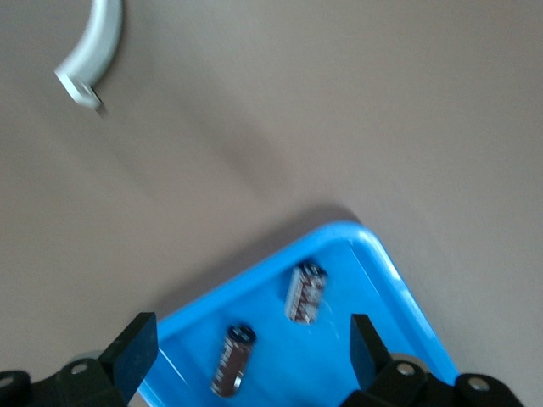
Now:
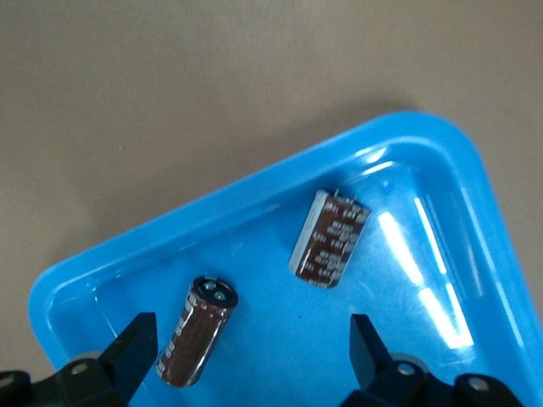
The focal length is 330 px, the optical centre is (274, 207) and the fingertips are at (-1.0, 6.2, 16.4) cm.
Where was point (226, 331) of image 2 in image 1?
[252, 359]
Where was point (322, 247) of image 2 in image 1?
[301, 301]
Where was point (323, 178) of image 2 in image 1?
[297, 261]
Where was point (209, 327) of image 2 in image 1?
[241, 358]
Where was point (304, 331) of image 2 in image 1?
[299, 354]
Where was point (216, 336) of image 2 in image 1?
[246, 363]
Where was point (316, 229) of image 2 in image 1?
[296, 291]
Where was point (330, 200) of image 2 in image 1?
[302, 273]
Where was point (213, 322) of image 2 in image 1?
[244, 354]
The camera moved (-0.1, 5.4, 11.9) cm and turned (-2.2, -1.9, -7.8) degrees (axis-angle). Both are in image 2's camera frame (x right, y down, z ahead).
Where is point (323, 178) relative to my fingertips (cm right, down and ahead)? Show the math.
In image 1: (297, 261)
Lens distortion: small
Without the rotation = (297, 261) rotated by (2.2, 1.9, 7.8) degrees = (301, 252)
Disparity in y = 252 - 178 = 74 px
Pixels from centre = 252 - 207 = 45 px
Depth = (focal length * move down - pixels from centre * move ahead) / disparity = (330 * 5.4 - 45 * 11.9) / 74 = (1782 - 535.5) / 74 = 1246.5 / 74 = 16.8 cm
Right of the camera = (x - centre x) * depth / focal length = (323 - 274) * 16.8 / 330 = 2.5 cm
Down from the camera = (y - centre y) * depth / focal length = (178 - 207) * 16.8 / 330 = -1.5 cm
Offset = (right, down, depth) - fingertips = (2.5, -1.5, 16.8) - (-1.0, 6.2, 16.4) = (3.5, -7.7, 0.4) cm
Would closing now pinch that exact spot? no
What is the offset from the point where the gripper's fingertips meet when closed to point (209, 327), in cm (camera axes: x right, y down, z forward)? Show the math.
In image 1: (241, 358)
Lens distortion: small
Without the rotation = (241, 358) rotated by (2.2, 1.9, 7.8) degrees = (234, 337)
Disparity in x = 234 - 209 = 25 px
Pixels from centre = 234 - 274 = -40 px
Depth = (focal length * move right - pixels from centre * move ahead) / disparity = (330 * (-0.1) - (-40) * 11.9) / 25 = (-33 - (-476)) / 25 = 443 / 25 = 17.7 cm
Right of the camera = (x - centre x) * depth / focal length = (209 - 274) * 17.7 / 330 = -3.5 cm
Down from the camera = (y - centre y) * depth / focal length = (327 - 207) * 17.7 / 330 = 6.4 cm
Offset = (right, down, depth) - fingertips = (-3.5, 6.4, 17.7) - (-1.0, 6.2, 16.4) = (-2.5, 0.2, 1.3) cm
Would closing now pinch that exact spot? maybe
